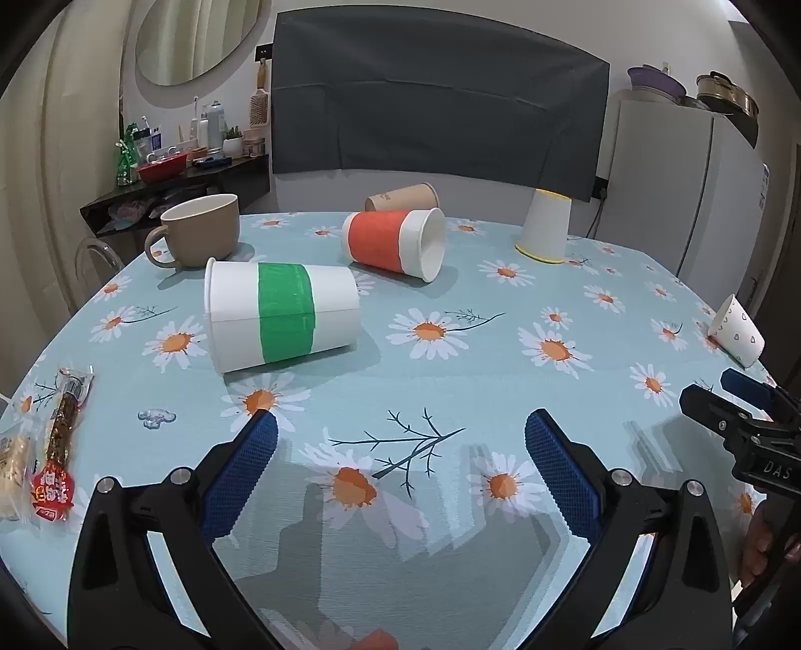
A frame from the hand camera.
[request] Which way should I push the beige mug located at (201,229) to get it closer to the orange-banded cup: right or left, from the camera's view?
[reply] Right.
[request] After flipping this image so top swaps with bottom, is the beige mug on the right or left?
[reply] Left.
